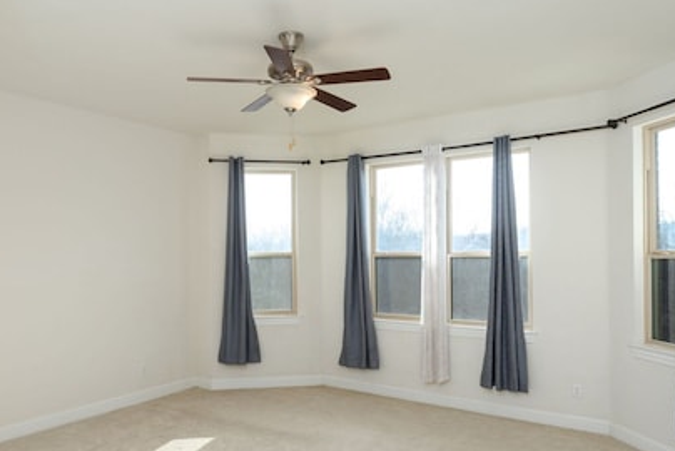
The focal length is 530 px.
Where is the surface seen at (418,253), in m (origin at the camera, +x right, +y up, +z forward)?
(0.79, -0.28, 5.21)

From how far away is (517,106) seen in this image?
4.67 m

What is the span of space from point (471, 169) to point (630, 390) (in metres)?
2.24

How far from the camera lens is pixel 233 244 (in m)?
5.40

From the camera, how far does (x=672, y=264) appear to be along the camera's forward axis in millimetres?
3706

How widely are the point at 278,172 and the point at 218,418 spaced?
2.63 m

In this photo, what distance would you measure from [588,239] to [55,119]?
14.8 ft

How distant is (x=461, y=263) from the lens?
16.2ft

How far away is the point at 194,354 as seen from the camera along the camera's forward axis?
555 cm

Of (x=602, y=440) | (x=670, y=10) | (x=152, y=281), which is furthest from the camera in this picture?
(x=152, y=281)

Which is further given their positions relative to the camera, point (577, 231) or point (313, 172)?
point (313, 172)

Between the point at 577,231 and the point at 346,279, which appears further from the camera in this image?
the point at 346,279

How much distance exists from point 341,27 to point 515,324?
2.78 metres

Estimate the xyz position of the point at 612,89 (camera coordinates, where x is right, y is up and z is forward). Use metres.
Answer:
(2.13, 1.05, 4.25)

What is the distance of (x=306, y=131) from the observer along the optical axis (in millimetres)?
5522

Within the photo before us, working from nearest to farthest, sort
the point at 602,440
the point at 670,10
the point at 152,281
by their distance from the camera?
the point at 670,10 < the point at 602,440 < the point at 152,281

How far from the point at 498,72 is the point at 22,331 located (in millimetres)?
4167

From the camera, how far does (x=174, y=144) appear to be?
18.1ft

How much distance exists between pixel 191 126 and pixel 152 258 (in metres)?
1.38

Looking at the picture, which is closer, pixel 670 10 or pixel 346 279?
pixel 670 10

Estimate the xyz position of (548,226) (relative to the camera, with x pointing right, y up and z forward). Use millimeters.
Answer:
(1757, -17, 4465)

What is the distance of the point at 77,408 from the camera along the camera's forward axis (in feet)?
14.5

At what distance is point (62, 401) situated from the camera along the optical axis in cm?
433
